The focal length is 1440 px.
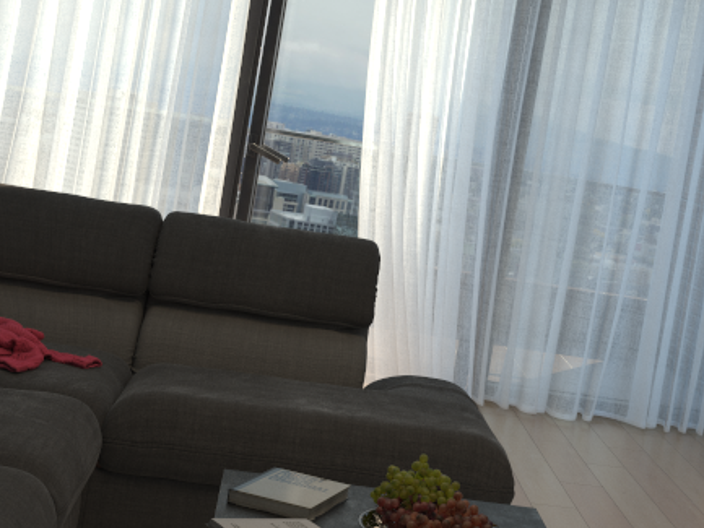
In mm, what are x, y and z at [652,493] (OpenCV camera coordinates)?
(1045, 800, 4989)

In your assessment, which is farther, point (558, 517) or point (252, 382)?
point (558, 517)

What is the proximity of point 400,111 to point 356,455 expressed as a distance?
2.43 meters

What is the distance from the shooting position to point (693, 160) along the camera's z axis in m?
5.90

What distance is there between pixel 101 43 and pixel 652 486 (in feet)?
9.07

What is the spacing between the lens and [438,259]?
5.80m

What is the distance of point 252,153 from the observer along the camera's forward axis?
624 centimetres

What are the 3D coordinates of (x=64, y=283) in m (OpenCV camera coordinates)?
(-0.80, 0.05, 4.19)

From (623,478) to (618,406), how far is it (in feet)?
3.21

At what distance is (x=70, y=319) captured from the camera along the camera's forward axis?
4.15 metres

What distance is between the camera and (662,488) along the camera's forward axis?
5079 mm

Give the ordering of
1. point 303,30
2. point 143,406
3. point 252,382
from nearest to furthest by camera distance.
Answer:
point 143,406 → point 252,382 → point 303,30

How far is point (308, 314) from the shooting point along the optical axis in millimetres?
4215

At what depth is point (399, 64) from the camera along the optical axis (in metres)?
5.75

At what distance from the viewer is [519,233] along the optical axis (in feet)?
19.5

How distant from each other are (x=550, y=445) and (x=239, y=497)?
8.85 feet

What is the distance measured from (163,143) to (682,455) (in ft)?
7.85

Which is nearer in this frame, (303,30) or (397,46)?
(397,46)

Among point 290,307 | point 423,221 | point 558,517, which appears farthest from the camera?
point 423,221

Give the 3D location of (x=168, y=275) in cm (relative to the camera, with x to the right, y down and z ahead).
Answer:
(-52, 3, 420)

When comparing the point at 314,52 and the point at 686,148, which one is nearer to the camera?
the point at 686,148

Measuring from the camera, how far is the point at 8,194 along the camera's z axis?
430 cm

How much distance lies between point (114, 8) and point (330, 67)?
97 centimetres
